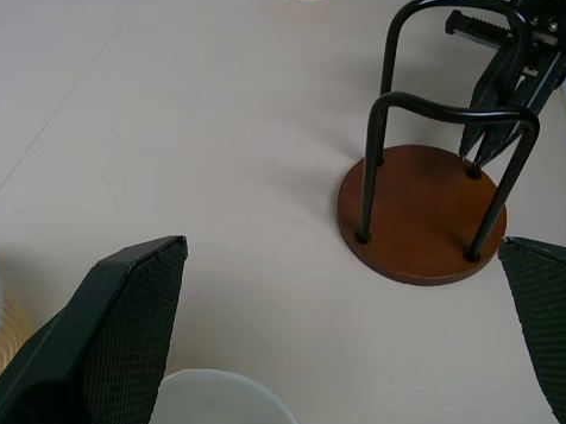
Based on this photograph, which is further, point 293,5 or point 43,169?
point 293,5

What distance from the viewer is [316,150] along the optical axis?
331mm

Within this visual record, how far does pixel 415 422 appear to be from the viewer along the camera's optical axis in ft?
0.745

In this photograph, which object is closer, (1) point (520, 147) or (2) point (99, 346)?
(2) point (99, 346)

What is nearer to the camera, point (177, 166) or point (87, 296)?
point (87, 296)

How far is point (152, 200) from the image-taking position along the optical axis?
311mm

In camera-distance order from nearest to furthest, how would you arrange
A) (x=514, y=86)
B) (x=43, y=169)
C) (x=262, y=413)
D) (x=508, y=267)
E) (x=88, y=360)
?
(x=88, y=360)
(x=508, y=267)
(x=262, y=413)
(x=514, y=86)
(x=43, y=169)

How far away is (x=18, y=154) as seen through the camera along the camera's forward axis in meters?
0.337

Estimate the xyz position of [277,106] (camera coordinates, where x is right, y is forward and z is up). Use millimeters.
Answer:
(-4, 358, 81)

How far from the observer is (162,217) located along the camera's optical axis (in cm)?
30.2

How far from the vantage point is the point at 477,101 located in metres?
0.271

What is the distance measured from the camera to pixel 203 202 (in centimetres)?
30.8

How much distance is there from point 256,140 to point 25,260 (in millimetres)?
168

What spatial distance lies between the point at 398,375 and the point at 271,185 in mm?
143

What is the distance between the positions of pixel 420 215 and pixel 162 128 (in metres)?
0.195

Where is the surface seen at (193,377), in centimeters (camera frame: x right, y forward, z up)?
(-2.9, 15.1, -5.3)

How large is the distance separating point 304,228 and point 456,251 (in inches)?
3.58

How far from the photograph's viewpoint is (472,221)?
11.18 inches

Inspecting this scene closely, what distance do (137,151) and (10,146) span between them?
0.096 meters

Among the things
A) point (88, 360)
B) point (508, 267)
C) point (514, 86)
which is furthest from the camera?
point (514, 86)

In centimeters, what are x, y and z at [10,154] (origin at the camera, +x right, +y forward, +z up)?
(-19.6, 33.8, 4.1)

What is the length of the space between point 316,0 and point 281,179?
227 mm

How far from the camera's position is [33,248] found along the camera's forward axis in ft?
0.955
